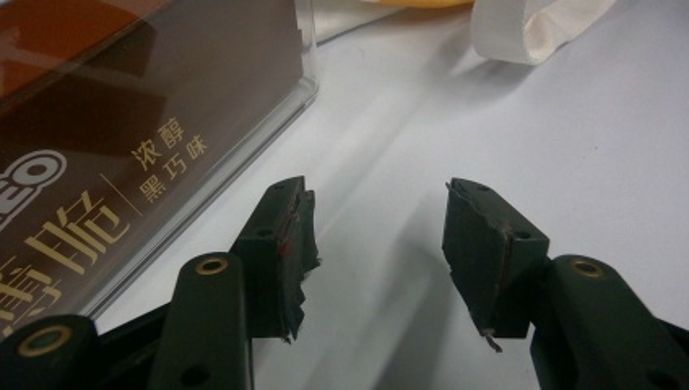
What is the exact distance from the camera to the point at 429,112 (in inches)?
5.74

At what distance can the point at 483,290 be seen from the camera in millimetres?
73

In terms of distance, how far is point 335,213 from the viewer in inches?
4.74

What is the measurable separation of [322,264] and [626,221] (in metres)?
0.10

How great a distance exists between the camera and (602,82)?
0.512 ft

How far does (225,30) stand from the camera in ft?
0.32

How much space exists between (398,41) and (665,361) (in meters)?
0.16

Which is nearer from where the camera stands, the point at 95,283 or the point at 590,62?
the point at 95,283

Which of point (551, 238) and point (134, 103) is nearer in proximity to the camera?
point (134, 103)

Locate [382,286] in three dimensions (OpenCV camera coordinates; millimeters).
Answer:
(12, 28, 107)

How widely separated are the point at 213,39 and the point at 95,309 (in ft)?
0.27

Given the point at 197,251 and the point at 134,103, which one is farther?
the point at 197,251

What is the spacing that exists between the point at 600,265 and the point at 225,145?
0.11 meters

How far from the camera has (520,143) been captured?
0.14 metres

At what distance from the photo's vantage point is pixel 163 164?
0.324ft

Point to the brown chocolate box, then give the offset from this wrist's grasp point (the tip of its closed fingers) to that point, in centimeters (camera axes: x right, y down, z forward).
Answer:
[122, 163], offset (-6.6, -1.5, -2.5)

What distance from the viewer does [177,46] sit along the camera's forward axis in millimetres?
88

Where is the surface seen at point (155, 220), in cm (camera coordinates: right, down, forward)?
(-5.6, 0.8, 10.5)
